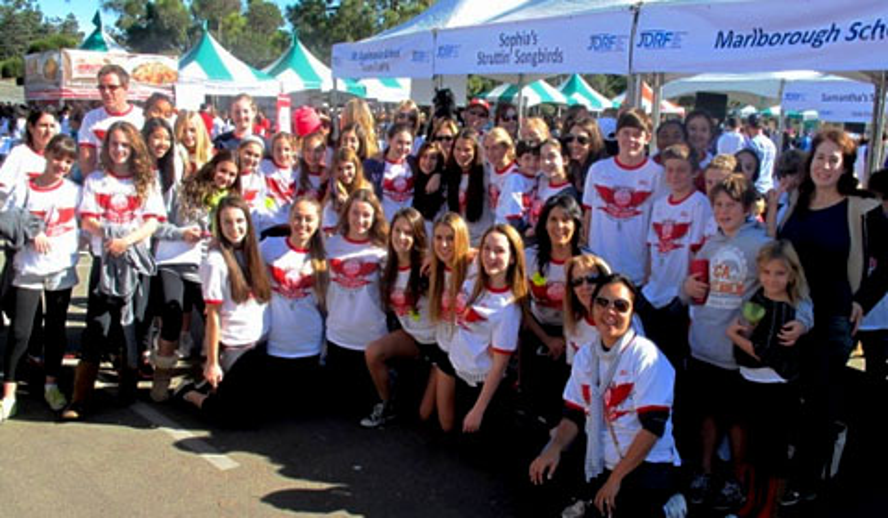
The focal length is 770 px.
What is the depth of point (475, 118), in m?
7.688
